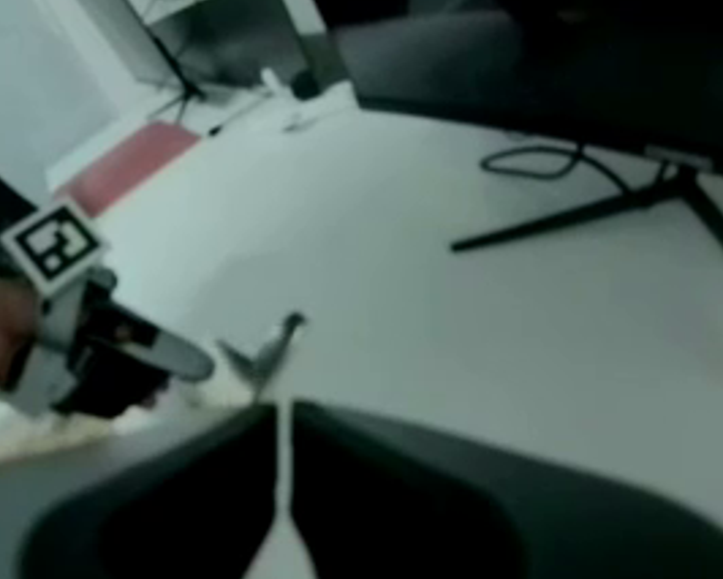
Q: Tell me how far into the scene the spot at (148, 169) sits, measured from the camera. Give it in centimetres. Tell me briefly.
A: Measured from the camera, the spot at (148, 169) is 79.1cm away.
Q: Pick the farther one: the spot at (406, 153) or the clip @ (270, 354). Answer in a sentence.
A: Of the spot at (406, 153) and the clip @ (270, 354), the more distant from the viewpoint is the spot at (406, 153).
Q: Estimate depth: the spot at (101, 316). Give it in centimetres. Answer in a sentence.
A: The distance between the lens and the spot at (101, 316) is 27.1cm.
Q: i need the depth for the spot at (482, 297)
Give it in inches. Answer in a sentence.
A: Looking through the camera, the spot at (482, 297) is about 13.8in away.
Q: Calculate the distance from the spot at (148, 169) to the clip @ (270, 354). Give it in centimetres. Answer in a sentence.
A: The actual distance between the spot at (148, 169) and the clip @ (270, 354) is close to 65.1cm.
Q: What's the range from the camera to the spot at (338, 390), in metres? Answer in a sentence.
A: In this image, the depth of the spot at (338, 390) is roughly 0.336m.
